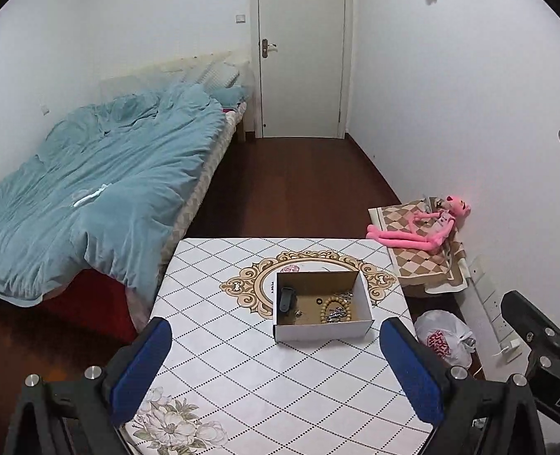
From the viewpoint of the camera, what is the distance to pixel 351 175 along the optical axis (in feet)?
6.318

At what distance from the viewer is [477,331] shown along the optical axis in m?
0.723

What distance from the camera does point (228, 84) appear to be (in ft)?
6.468

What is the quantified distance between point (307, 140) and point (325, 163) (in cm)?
56.4

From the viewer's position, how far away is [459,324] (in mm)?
729

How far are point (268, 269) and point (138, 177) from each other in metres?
0.460

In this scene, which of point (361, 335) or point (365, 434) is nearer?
point (365, 434)

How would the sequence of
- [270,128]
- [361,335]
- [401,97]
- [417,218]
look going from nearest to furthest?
[361,335] < [417,218] < [401,97] < [270,128]

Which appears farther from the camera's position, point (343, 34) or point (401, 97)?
point (343, 34)

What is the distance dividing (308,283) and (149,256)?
362 millimetres

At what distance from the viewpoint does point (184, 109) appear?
1.349 m

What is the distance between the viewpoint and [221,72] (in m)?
1.930

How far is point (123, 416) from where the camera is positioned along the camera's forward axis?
0.055 m

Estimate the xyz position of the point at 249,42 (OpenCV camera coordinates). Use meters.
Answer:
(-0.266, -1.713, 1.870)

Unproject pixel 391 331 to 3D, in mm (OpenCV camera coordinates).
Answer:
(50, 45, 98)

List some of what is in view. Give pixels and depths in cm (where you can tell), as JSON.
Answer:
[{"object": "blue duvet", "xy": [99, 196], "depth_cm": 53.2}, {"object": "patterned table", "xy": [256, 381], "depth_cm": 38.6}, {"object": "white cardboard box", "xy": [324, 330], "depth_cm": 42.0}, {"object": "wooden bead bracelet", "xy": [328, 309]}, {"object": "black band", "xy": [287, 299]}]

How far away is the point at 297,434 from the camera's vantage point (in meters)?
0.309

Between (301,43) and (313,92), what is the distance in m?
0.517
